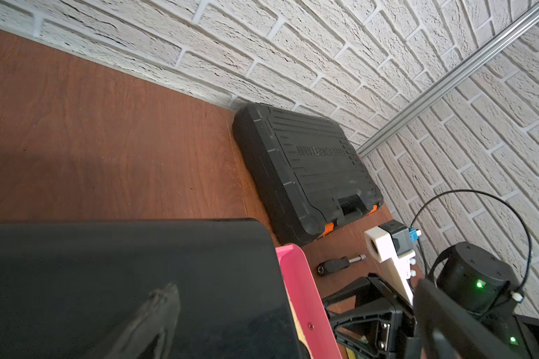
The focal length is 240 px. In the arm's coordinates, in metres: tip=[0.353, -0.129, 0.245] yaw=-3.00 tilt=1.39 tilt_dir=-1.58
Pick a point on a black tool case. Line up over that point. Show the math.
Black tool case: at (318, 190)
Going straight down, the gripper lands at: (223, 328)
Error right in the image ~ 0.184 m
Error up in the image ~ 0.260 m
Image right, in the arm's axes = (cos(yaw), sin(yaw)) = (cos(-3.00), sin(-3.00)) = (-0.990, -0.141)
Image up, in the arm's axes = (-sin(yaw), cos(yaw)) = (0.141, -0.990)
Move = error right * image right + error up * image up = 0.184 * (-0.990, -0.141) + 0.260 * (0.141, -0.990) = (-0.145, -0.283) m
Target = tip + move = (0.353, -0.129) + (-0.145, -0.283) = (0.208, -0.412) m
Length of the move = sqrt((-0.145)**2 + (-0.283)**2) = 0.318 m
Lined up already (within 0.02 m)? 0.318 >= 0.02, so no
